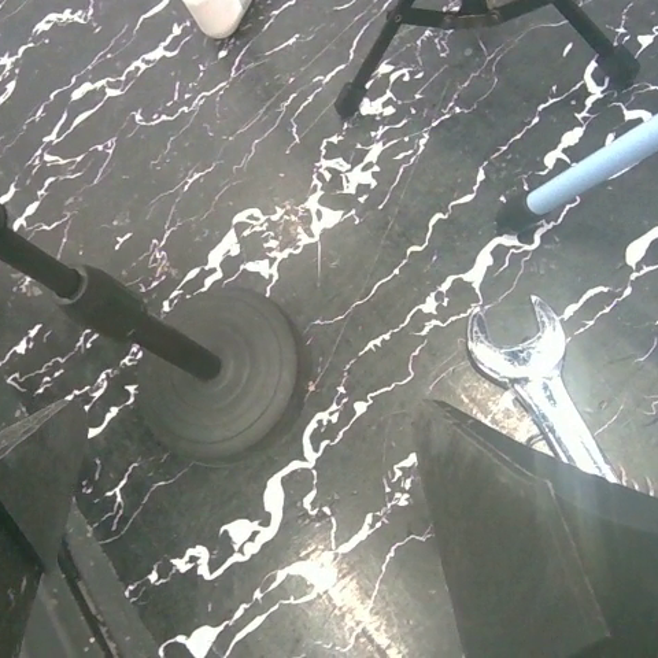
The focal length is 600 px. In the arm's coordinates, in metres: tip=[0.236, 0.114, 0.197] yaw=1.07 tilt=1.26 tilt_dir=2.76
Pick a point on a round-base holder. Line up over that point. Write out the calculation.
Round-base holder: pixel (217, 418)
Spot straight below the gripper: (375, 488)
Error right in the picture ≈ -0.090 m
Error up in the picture ≈ 0.045 m
Picture right, in the arm's axes = (cos(yaw), sin(yaw)) = (cos(1.07), sin(1.07)) = (0.480, 0.877)
Picture up, in the arm's axes = (-sin(yaw), cos(yaw)) = (-0.877, 0.480)
Move = error right × picture right + error up × picture up = -0.090 × (0.480, 0.877) + 0.045 × (-0.877, 0.480) = (-0.083, -0.057) m
New position = tip + move = (0.236, 0.114) + (-0.083, -0.057) = (0.153, 0.057) m
Distance to move = √((-0.083)² + (-0.057)²) = 0.101 m
Lined up already (within 0.02 m)? 0.101 ≥ 0.02, so no
